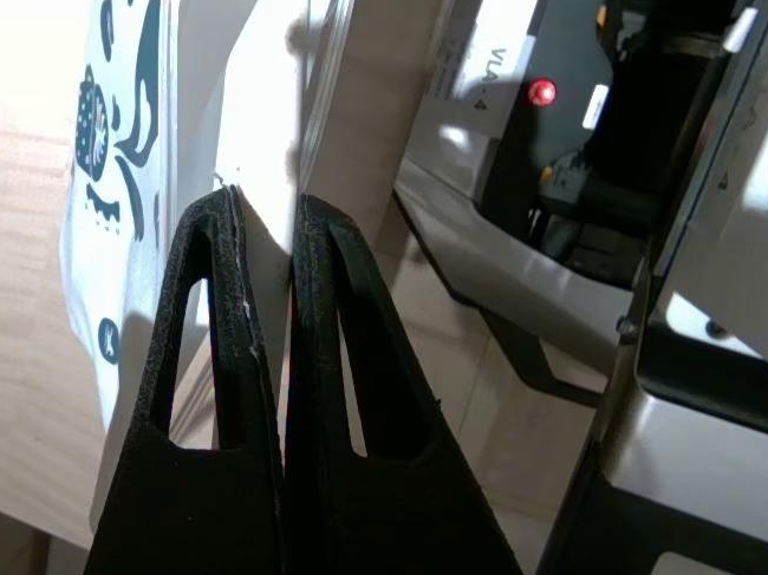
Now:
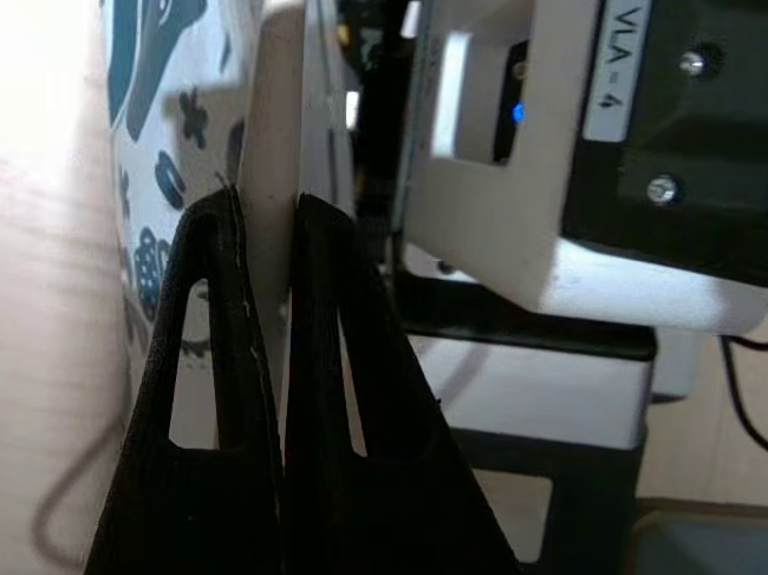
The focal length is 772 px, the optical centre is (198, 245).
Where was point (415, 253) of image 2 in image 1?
[681, 307]
